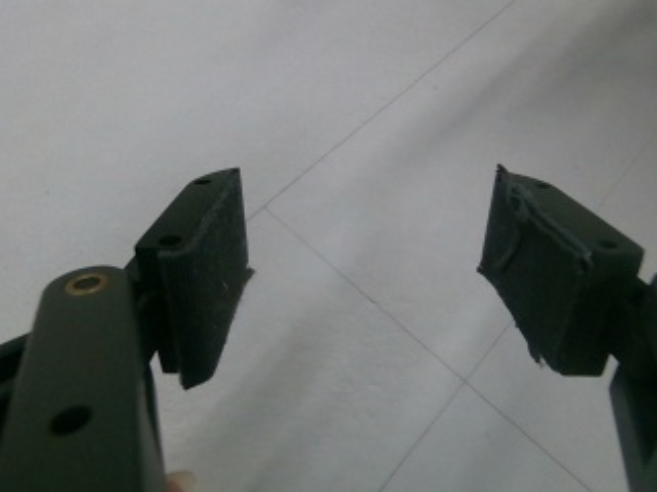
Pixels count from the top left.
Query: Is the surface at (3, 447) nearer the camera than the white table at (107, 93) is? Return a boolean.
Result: True
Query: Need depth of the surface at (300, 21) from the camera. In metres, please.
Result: Somewhere near 0.215 m.
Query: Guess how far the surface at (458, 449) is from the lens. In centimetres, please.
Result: 13.0 cm or so.
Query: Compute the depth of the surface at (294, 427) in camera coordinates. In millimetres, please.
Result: 133 mm from the camera.
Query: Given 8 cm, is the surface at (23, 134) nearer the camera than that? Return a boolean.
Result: False
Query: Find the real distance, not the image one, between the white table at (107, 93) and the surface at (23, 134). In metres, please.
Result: Best guess: 0.037 m.
